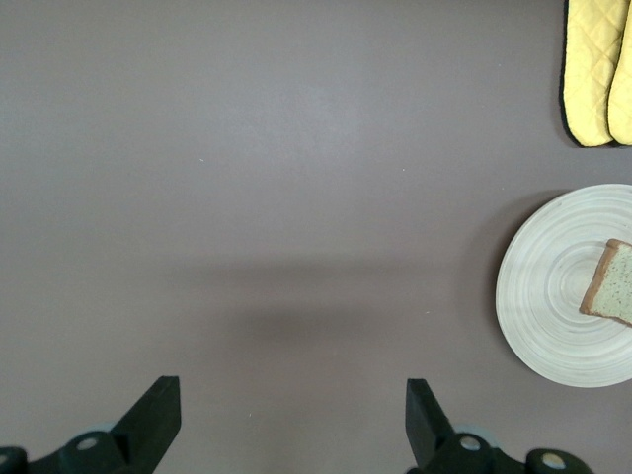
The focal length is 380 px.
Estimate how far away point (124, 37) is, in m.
0.501
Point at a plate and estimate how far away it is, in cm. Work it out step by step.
Location: (576, 350)
Opposite edges: (563, 195), (563, 383)
Apparent span = 383 - 195 = 188 px
Physical span: about 27.6 cm
Depth = focal length * physical span / apparent span = 380 * 27.6 / 188 = 55.8 cm
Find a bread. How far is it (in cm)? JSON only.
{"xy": [608, 295], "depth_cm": 54.6}
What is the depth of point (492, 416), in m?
0.596
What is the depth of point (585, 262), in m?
0.542
